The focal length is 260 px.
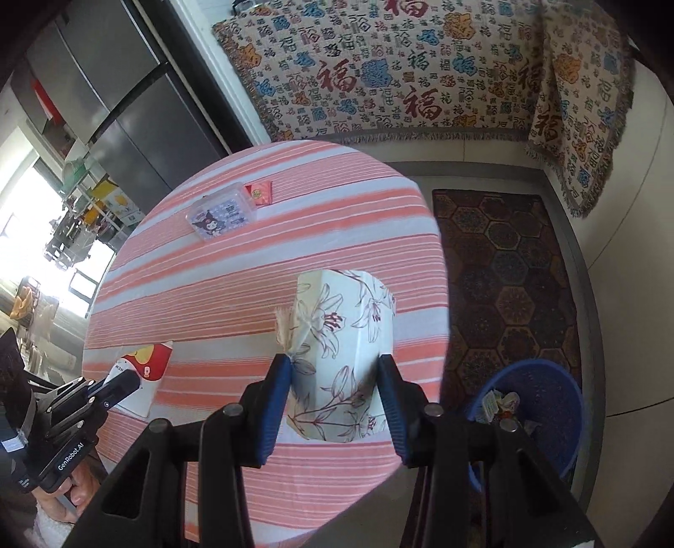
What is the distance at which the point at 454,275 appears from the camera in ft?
2.360

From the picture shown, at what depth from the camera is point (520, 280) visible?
2.105 feet

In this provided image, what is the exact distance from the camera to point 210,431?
6.3 cm

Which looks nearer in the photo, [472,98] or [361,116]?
[472,98]

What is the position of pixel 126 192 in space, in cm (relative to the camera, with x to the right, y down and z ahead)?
(-127.2, -60.9, 113.5)

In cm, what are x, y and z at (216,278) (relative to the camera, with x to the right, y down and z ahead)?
(-15.2, -1.7, 31.6)

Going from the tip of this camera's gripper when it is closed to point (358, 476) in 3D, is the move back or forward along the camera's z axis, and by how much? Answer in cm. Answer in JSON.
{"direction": "forward", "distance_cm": 4.3}

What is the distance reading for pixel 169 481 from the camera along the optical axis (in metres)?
0.044

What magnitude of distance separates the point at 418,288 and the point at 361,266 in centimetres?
6.3

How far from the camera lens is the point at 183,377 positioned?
0.258 m

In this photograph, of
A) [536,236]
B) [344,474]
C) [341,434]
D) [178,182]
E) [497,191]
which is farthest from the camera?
[178,182]

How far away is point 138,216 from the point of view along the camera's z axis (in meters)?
1.374

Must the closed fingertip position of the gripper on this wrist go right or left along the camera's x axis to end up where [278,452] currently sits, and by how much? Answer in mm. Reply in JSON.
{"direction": "left", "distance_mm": 49}

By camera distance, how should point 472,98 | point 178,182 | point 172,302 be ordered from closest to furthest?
point 172,302, point 472,98, point 178,182

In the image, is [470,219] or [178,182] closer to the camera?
[470,219]

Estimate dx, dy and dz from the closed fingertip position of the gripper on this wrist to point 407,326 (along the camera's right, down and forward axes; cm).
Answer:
(6.6, -0.6, 9.4)

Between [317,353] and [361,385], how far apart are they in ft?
0.080

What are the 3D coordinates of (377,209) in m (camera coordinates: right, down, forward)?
(0.054, -0.099, 0.299)

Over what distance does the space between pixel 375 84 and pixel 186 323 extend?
0.798 metres

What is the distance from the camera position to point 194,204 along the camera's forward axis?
0.321m

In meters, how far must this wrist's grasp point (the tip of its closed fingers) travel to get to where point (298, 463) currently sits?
0.131

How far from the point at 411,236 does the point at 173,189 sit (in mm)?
1286

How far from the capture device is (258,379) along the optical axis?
0.235m

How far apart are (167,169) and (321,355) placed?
1297 mm

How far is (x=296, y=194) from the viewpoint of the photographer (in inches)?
13.92

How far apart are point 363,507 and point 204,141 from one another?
132.2 centimetres
